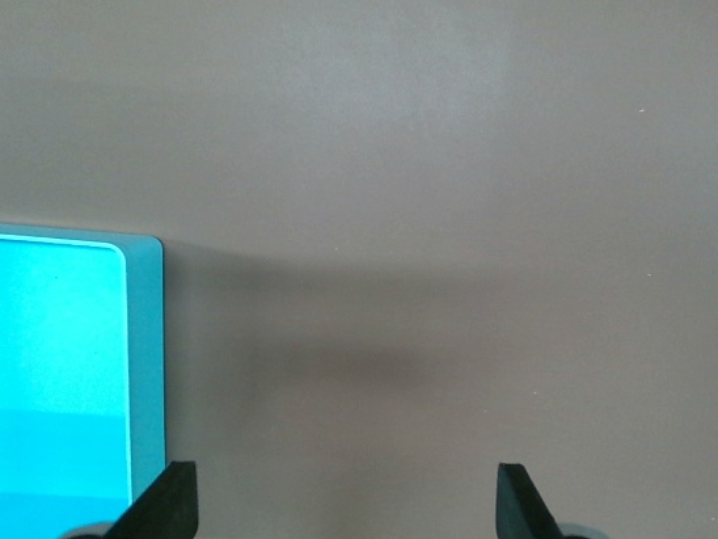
Measure the straight-line distance from the teal bin located at <37, 356> to the spot at <374, 499>. -> 39.4 centimeters
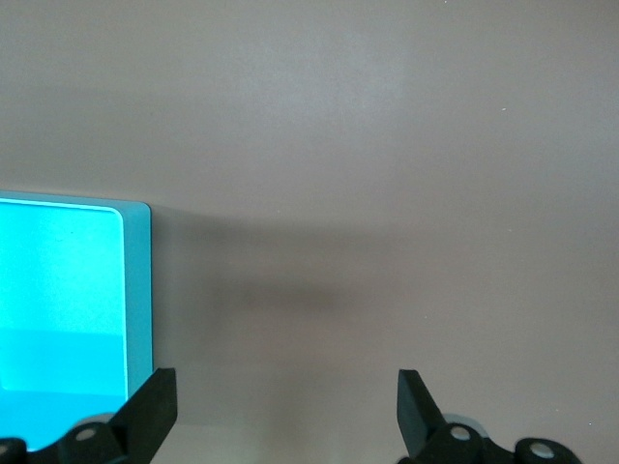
Measure the straight-line distance from the spot at <351, 39> to the teal bin located at <138, 290>. -> 41.3 centimeters
